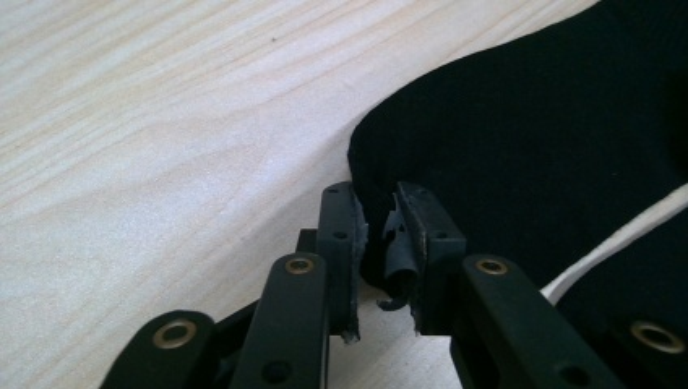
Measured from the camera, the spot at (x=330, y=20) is 5.5 inches away.
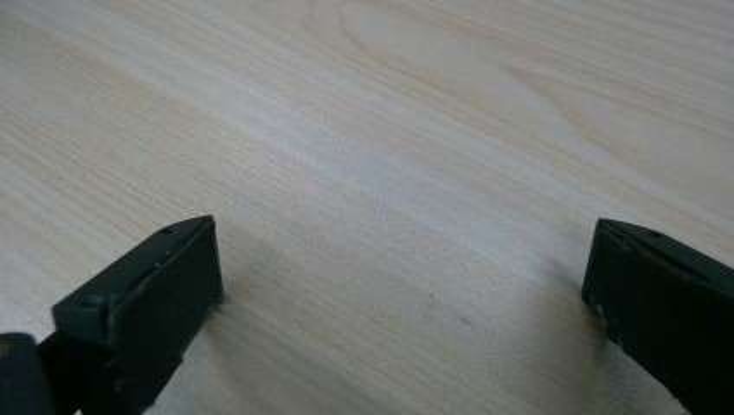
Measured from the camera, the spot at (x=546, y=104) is 5.0 inches away.
